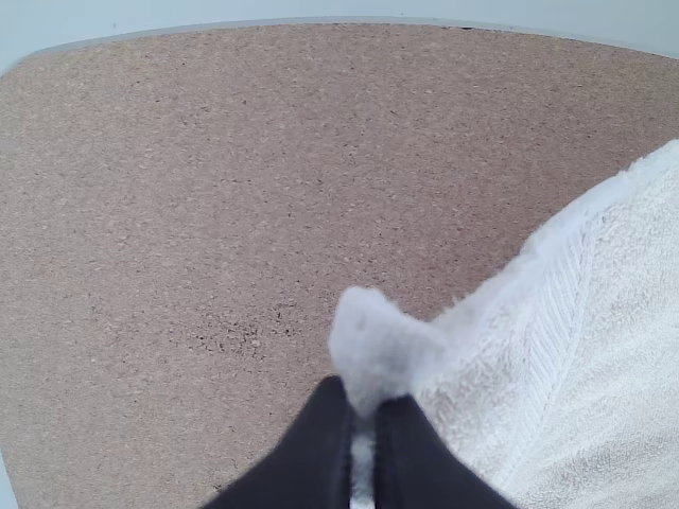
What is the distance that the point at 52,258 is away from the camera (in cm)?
20.5

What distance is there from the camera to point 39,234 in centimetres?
20.3

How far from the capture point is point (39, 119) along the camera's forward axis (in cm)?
19.7

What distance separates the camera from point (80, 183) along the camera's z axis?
203 millimetres

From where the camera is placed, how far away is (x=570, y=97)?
21.8 cm

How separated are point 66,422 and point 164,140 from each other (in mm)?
127

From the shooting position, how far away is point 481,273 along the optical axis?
0.731 ft

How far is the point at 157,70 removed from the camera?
0.201 meters

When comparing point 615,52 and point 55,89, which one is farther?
point 615,52

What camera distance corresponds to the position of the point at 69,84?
197 mm

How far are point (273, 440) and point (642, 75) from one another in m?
0.222

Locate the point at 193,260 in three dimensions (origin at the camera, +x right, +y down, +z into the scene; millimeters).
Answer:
(-64, -2, 211)

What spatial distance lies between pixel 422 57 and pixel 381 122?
1.21 inches

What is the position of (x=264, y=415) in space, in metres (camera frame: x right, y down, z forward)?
(-0.040, 0.059, 0.221)

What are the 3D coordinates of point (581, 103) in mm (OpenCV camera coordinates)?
(89, -67, 219)

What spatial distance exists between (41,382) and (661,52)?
0.314 metres

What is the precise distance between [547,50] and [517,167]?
2.07 inches

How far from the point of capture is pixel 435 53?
0.692 feet

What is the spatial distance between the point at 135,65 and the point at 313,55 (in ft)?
0.232
